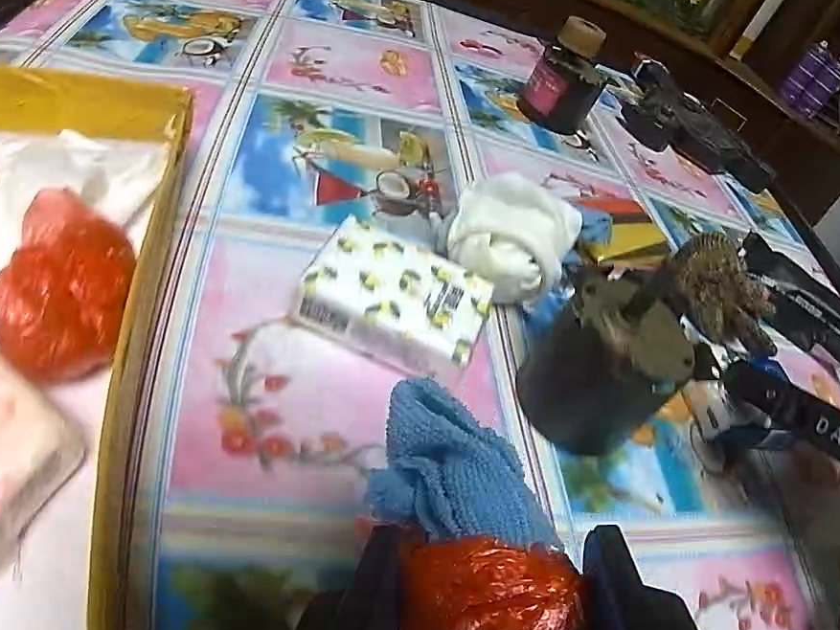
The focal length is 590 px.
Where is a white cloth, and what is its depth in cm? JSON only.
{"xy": [511, 232], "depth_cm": 24.6}
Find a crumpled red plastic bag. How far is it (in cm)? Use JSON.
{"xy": [494, 613], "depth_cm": 9.9}
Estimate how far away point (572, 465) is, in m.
0.241
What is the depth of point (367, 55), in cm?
40.3
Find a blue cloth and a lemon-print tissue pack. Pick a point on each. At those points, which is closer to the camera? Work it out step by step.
Blue cloth: at (455, 470), depth ≈ 11.3 cm
Lemon-print tissue pack: at (395, 303), depth ≈ 21.9 cm
Comparison: 11.3 < 21.9
Closer to the camera: blue cloth
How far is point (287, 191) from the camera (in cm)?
27.0
